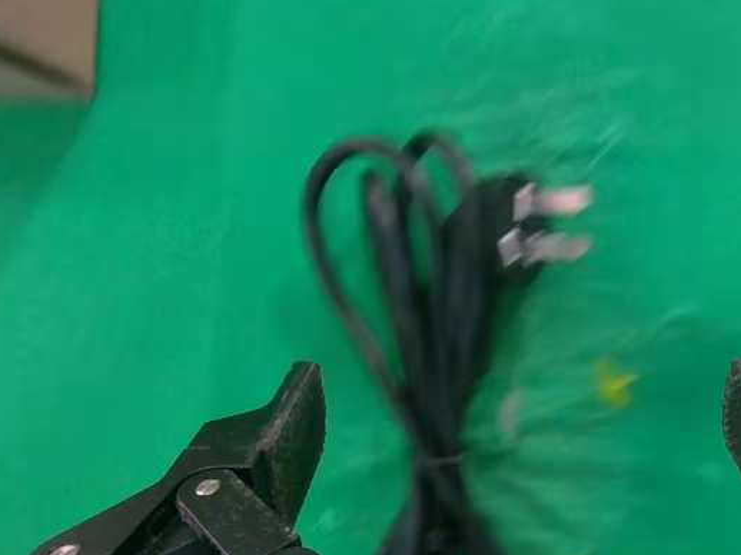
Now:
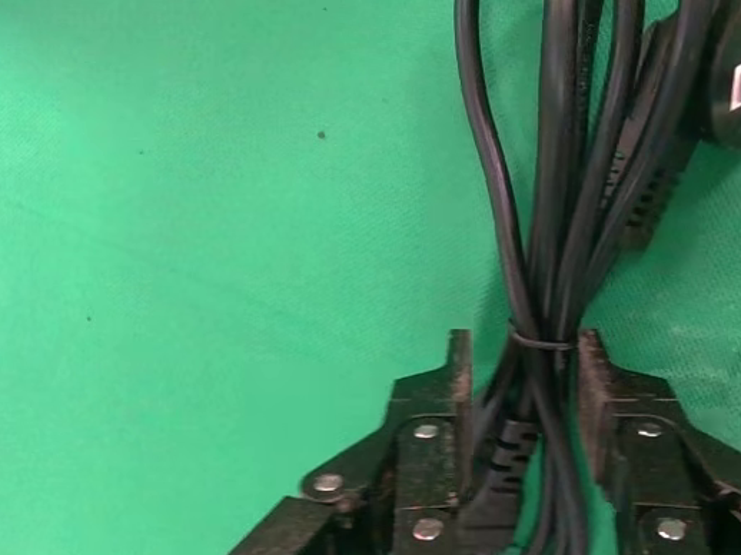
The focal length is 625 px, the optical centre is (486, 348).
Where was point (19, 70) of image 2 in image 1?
out of view
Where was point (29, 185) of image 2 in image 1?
out of view
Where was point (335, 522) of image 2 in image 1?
on the gripper
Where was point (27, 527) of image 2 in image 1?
out of view
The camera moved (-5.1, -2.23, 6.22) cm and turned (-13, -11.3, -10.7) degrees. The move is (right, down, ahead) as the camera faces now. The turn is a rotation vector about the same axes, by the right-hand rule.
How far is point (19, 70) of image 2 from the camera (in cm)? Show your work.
Match in image 1: out of view, so can't triangulate
Depth by eye ≈ 24.1 cm
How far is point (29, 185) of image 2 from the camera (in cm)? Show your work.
Match in image 1: out of view, so can't triangulate
Depth by eye ≈ 25.5 cm
